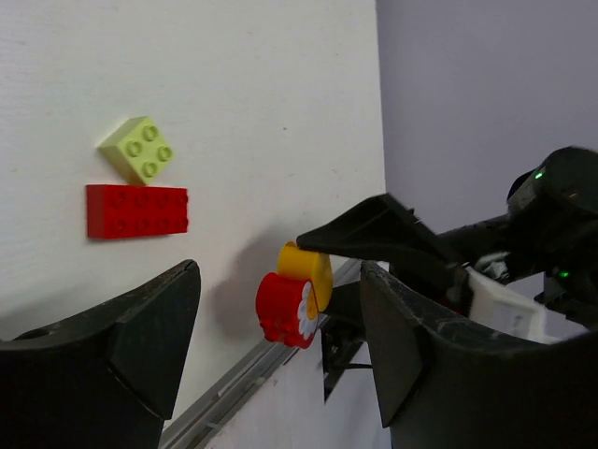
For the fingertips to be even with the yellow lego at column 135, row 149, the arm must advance 96 millimeters.
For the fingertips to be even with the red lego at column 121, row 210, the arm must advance 62 millimeters.
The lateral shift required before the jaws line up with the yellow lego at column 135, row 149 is 91 millimeters to the left.
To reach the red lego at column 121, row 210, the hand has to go left.
